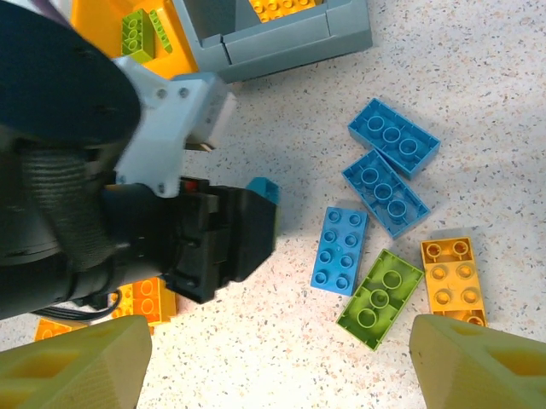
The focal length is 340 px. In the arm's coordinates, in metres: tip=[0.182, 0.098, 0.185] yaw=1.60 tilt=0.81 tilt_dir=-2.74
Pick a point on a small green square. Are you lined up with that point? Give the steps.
Small green square: pixel (380, 298)
Where the gripper would land if lowered straight down: (358, 315)
Gap right in the picture ≈ 0.015 m
Gap up in the picture ≈ 0.011 m
Picture right, in the arm's axes = (cos(yaw), sin(yaw)) = (cos(1.60), sin(1.60)) = (-0.029, 1.000)
Picture up, in the arm's axes = (-sin(yaw), cos(yaw)) = (-1.000, -0.029)
Move = gap right × picture right + gap up × picture up = 0.015 × (-0.029, 1.000) + 0.011 × (-1.000, -0.029) = (-0.011, 0.015) m
Goal = tip + move = (0.182, 0.098) + (-0.011, 0.015) = (0.171, 0.113) m
Length of the move = √((-0.011)² + 0.015²) = 0.019 m
Lined up (within 0.02 m)? 0.019 < 0.02, so yes
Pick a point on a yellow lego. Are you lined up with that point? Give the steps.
Yellow lego: pixel (452, 279)
Where the gripper would land if lowered straight down: (358, 315)
Gap right in the picture ≈ 0.063 m
Gap up in the picture ≈ 0.022 m
Picture right, in the arm's axes = (cos(yaw), sin(yaw)) = (cos(1.60), sin(1.60)) = (-0.029, 1.000)
Picture up, in the arm's axes = (-sin(yaw), cos(yaw)) = (-1.000, -0.029)
Move = gap right × picture right + gap up × picture up = 0.063 × (-0.029, 1.000) + 0.022 × (-1.000, -0.029) = (-0.024, 0.062) m
Goal = tip + move = (0.182, 0.098) + (-0.024, 0.062) = (0.158, 0.160) m
Length of the move = √((-0.024)² + 0.062²) = 0.066 m
Lined up (within 0.02 m)? 0.066 ≥ 0.02, so no
